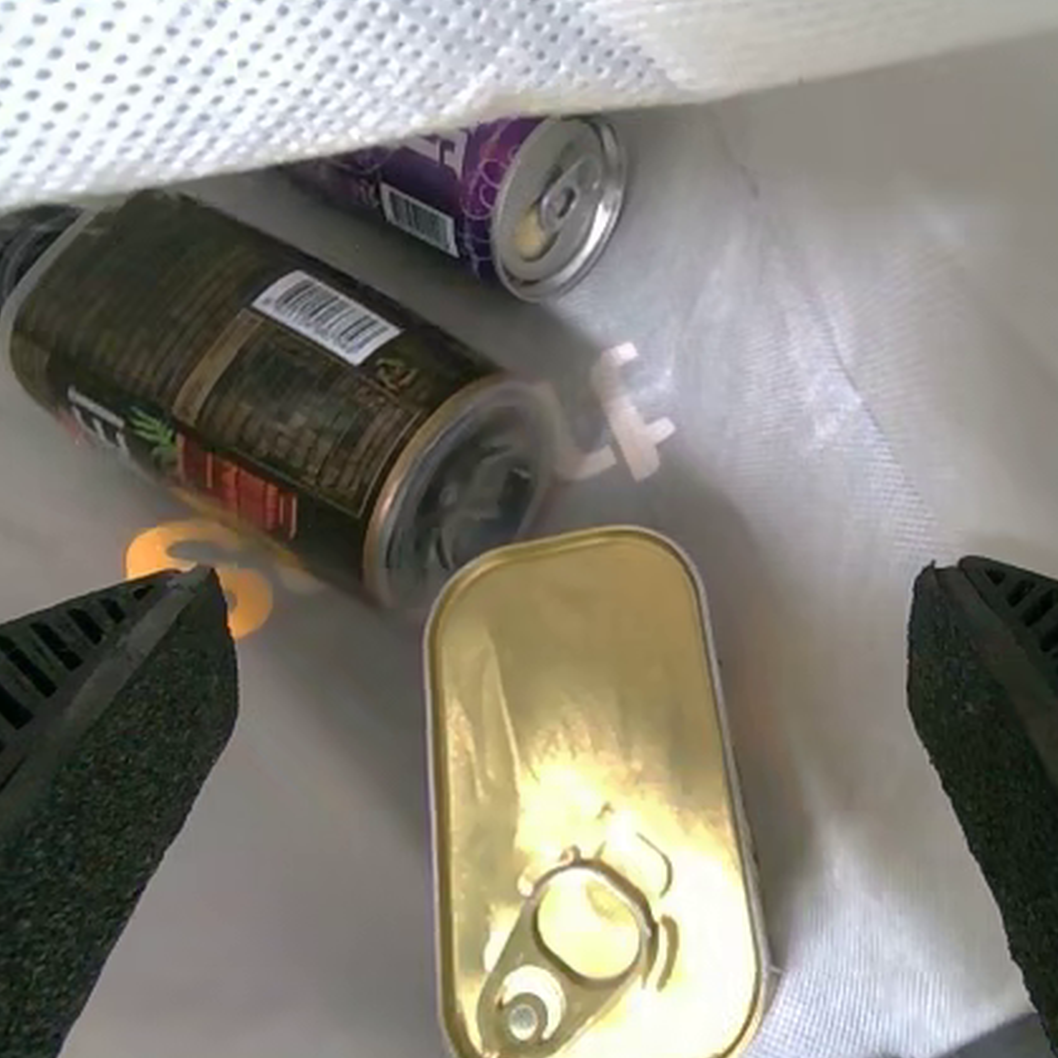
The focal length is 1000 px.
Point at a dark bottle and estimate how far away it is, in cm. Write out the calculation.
Location: (248, 374)
Edge pixels: (190, 494), (324, 265)
Span in the image = sqrt((324 - 190)^2 + (494 - 265)^2) = 265 px
Actual span ≈ 6.1 cm
Distance from the camera = focal length * actual span / span in the image = 1000 * 6.1 / 265 = 23.0 cm
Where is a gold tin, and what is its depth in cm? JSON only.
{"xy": [592, 781], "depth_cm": 18.1}
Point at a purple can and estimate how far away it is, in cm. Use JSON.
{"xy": [518, 188], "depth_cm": 25.7}
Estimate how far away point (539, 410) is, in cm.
24.0
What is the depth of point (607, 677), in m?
0.19
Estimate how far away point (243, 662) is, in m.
0.25
